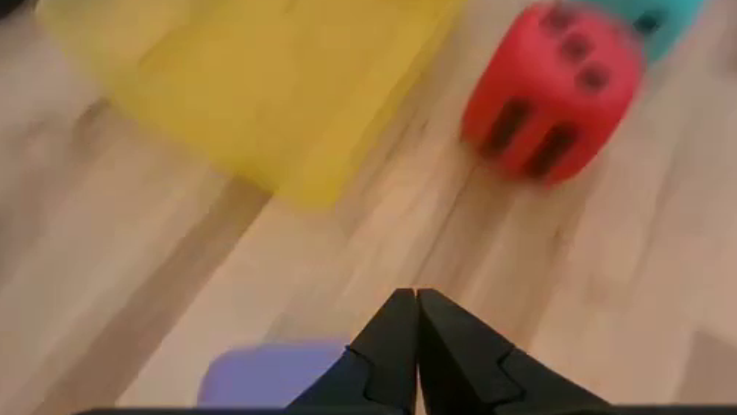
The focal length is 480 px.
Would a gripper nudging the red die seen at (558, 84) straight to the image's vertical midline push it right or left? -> left
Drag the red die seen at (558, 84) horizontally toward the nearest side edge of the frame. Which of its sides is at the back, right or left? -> left
